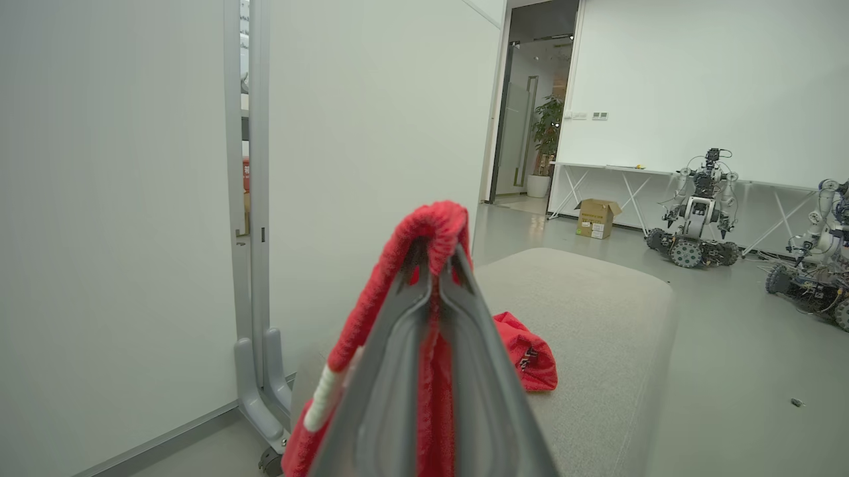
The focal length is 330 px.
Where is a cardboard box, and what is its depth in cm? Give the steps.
Location: (597, 217)
Endpoints: (579, 215), (613, 221)
Size in pixels = √((613 − 579)² + (221 − 215)²) = 35 px
Real size ≈ 32.6 cm
Depth = focal length × real size / size in pixels = 330 × 32.6 / 35 = 307.4 cm
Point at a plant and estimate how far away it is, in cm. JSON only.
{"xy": [546, 132], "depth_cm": 489.6}
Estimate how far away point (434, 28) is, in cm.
103.0
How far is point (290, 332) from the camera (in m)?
0.850
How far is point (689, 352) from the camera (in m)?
1.338
